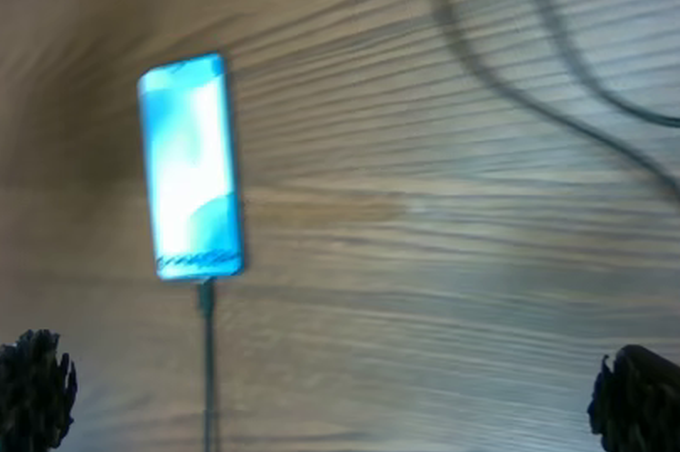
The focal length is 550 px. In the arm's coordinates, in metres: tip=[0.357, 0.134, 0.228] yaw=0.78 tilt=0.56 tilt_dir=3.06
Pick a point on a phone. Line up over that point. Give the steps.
Phone: at (185, 108)
Going straight down, the gripper lands at: (503, 229)
Offset right in the image ≈ -0.223 m
Offset up in the image ≈ 0.076 m
Image right, in the arm's axes = (cos(yaw), sin(yaw)) = (cos(0.78), sin(0.78)) = (0.711, 0.703)
Image up, in the arm's axes = (-sin(yaw), cos(yaw)) = (-0.703, 0.711)
Move = offset right × image right + offset up × image up = -0.223 × (0.711, 0.703) + 0.076 × (-0.703, 0.711) = (-0.212, -0.103) m
Goal = tip + move = (0.357, 0.134) + (-0.212, -0.103) = (0.145, 0.031) m
Distance to move = √((-0.212)² + (-0.103)²) = 0.236 m
Lined up to begin with (within 0.02 m)? 0.236 ≥ 0.02, so no
